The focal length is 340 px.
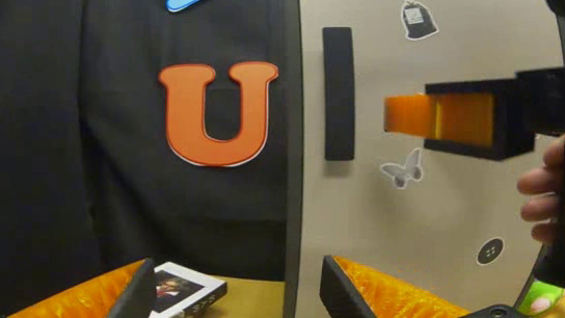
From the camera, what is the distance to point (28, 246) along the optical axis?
67.7cm

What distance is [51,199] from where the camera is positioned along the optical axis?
2.403ft

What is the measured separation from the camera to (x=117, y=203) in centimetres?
86.0

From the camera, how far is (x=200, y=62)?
2.663ft

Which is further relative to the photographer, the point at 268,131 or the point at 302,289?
the point at 268,131

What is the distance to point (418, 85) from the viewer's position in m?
0.324

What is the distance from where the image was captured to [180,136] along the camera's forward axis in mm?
823

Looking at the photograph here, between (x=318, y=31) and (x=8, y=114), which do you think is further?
(x=8, y=114)

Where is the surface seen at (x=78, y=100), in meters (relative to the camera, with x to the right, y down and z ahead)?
(-0.577, -0.176, 0.800)

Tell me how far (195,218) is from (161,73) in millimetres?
449

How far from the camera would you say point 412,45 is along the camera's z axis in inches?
12.50

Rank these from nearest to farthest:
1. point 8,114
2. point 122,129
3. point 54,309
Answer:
1. point 54,309
2. point 8,114
3. point 122,129

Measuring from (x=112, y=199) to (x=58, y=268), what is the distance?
0.299 meters

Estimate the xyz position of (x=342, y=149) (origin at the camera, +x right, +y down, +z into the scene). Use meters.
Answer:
(0.059, -0.010, 0.322)

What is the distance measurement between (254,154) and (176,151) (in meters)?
0.207

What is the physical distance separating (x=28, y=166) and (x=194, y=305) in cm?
57.8

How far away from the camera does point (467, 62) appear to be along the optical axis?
1.039ft

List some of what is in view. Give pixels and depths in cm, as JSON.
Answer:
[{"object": "book", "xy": [176, 301], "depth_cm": 53.4}, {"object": "cabinet door", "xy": [414, 83], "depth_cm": 32.4}]
